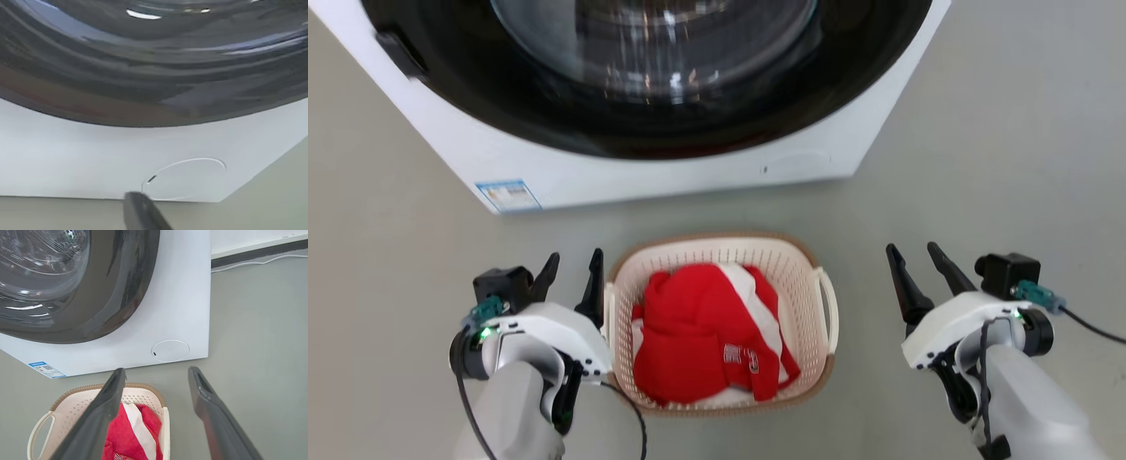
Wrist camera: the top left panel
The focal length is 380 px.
<question>How far does point (280, 14) lie from the point of view of this shot?</question>
<answer>about 31.0 centimeters</answer>
<question>How far does point (154, 94) lie from the point of view of this shot?</question>
<answer>about 31.6 centimeters</answer>
<question>How far does point (274, 14) lie from the point of view of this shot?</question>
<answer>about 30.9 centimeters</answer>
<question>How far does point (273, 69) lie from the point of view of this shot?</question>
<answer>about 32.9 centimeters</answer>
<question>How far does point (255, 204) lie from the point of view of this shot?</question>
<answer>about 67.0 centimeters</answer>
<question>How far does point (116, 174) lie from the point of view of this shot?</question>
<answer>about 48.7 centimeters</answer>
